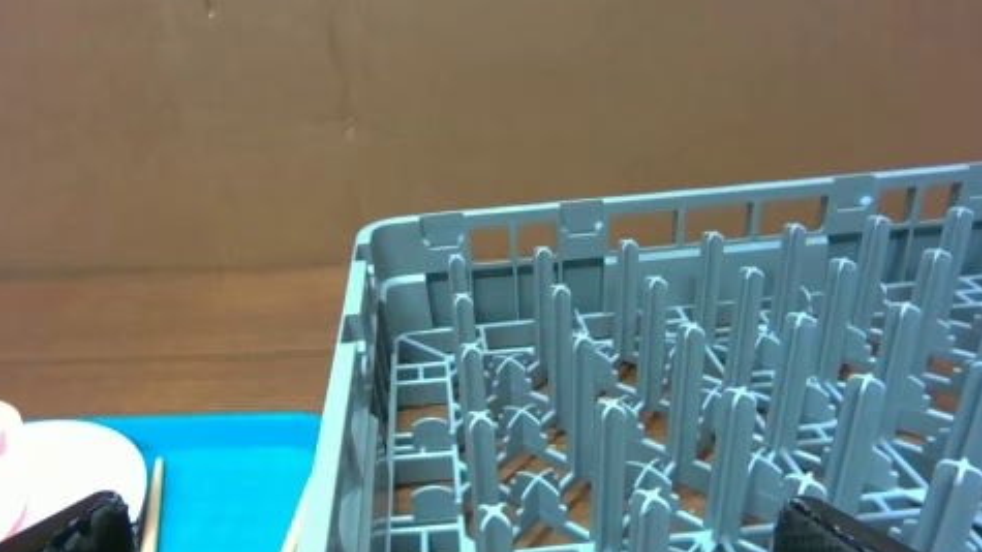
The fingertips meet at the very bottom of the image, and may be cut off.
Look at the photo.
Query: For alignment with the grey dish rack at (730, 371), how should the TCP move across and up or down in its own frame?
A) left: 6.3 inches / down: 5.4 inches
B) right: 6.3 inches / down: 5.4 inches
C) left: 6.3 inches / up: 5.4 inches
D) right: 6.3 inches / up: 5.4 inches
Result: B)
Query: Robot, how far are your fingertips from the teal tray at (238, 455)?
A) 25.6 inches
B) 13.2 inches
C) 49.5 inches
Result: B)
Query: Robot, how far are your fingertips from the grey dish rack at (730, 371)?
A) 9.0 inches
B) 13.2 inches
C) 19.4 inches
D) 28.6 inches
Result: B)
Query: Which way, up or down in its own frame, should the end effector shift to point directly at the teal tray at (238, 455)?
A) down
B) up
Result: A)
